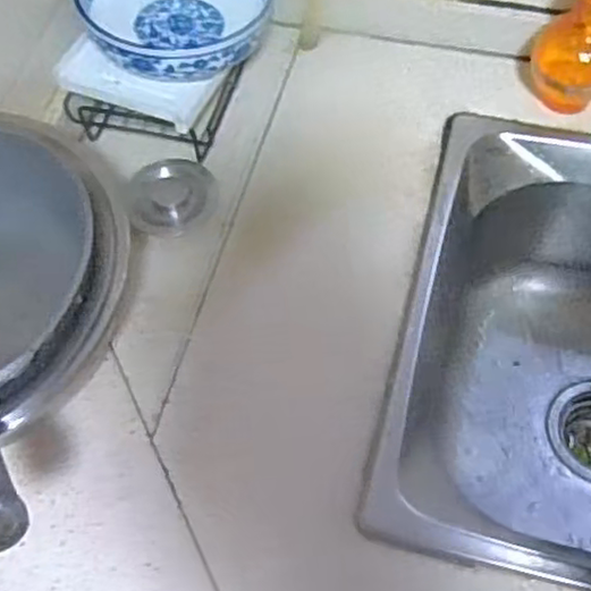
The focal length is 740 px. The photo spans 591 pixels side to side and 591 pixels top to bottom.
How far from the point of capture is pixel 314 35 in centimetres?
76.7

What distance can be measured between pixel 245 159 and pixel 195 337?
190 mm

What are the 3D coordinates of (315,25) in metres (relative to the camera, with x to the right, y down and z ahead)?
(0.021, -0.271, 0.757)

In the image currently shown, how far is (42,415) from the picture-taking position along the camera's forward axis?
1.881 feet

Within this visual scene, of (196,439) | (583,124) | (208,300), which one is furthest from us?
(583,124)

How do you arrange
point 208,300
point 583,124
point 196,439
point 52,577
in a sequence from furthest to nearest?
point 583,124 → point 208,300 → point 196,439 → point 52,577

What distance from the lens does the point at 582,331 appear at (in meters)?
0.808

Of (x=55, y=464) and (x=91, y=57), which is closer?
(x=55, y=464)

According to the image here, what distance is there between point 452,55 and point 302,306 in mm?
325

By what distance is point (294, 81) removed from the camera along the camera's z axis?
2.471 ft

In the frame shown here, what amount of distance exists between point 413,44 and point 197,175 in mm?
269

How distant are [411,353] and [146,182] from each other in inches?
10.92

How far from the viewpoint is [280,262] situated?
2.124ft

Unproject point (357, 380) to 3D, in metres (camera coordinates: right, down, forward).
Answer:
(0.049, 0.067, 0.582)

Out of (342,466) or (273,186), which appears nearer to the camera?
(342,466)

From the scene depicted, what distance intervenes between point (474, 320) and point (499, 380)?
0.069 meters

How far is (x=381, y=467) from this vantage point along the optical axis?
21.28 inches

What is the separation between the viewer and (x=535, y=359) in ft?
2.591

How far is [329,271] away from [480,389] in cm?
24.7

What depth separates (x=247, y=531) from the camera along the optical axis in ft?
1.730

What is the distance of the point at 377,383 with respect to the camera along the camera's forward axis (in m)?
0.577

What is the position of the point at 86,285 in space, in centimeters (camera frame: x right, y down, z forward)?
(-14.5, -0.7, 51.5)
